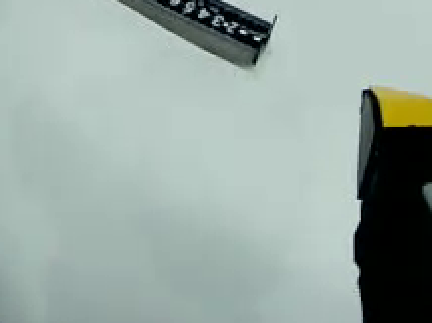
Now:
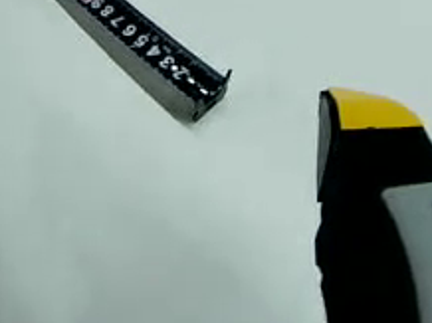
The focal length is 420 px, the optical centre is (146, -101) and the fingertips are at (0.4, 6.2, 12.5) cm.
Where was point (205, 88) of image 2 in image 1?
[257, 35]
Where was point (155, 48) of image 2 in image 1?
[204, 11]
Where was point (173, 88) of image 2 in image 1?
[230, 40]
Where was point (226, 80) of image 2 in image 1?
[273, 25]
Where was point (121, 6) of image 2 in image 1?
out of view
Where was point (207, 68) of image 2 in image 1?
[254, 18]
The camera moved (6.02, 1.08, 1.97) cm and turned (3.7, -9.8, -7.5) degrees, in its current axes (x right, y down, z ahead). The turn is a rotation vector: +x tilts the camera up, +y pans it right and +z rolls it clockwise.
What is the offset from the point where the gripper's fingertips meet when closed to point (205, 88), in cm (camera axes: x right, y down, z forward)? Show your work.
Match in image 1: (257, 35)
Lens distortion: significant, but it mostly cancels in the depth
Without the rotation = (257, 35) rotated by (-3.7, 9.8, 7.5) degrees = (319, 95)
Parallax in x = 319 - 205 = 114 px
Pixels from centre = 319 - 146 = 173 px
Depth = (focal length · move right - pixels from centre · move ahead) / parallax = (420 · 6.02 - 173 · 1.97) / 114 = (2528.4 - 340.81) / 114 = 2187.59 / 114 = 19.2 cm
Right of the camera ≈ 2.9 cm
Down from the camera ≈ 9.4 cm
From the fingertips = (right, down, depth) - fingertips = (2.9, 9.4, 19.2) - (0.4, 6.2, 12.5) = (2.5, 3.2, 6.7) cm
Would closing now pinch that exact spot? no
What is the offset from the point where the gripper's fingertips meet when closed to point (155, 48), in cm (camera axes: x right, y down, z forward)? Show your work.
Match in image 1: (204, 11)
Lens distortion: small
Without the rotation = (204, 11) rotated by (-3.7, 9.8, 7.5) degrees = (263, 57)
Parallax in x = 263 - 155 = 108 px
Pixels from centre = 263 - 146 = 117 px
Depth = (focal length · move right - pixels from centre · move ahead) / parallax = (420 · 6.02 - 117 · 1.97) / 108 = (2528.4 - 230.49) / 108 = 2297.91 / 108 = 21.3 cm
Right of the camera ≈ 0.5 cm
Down from the camera ≈ 7.9 cm
From the fingertips = (right, down, depth) - fingertips = (0.5, 7.9, 21.3) - (0.4, 6.2, 12.5) = (0.1, 1.7, 8.8) cm
Would closing now pinch that exact spot? no
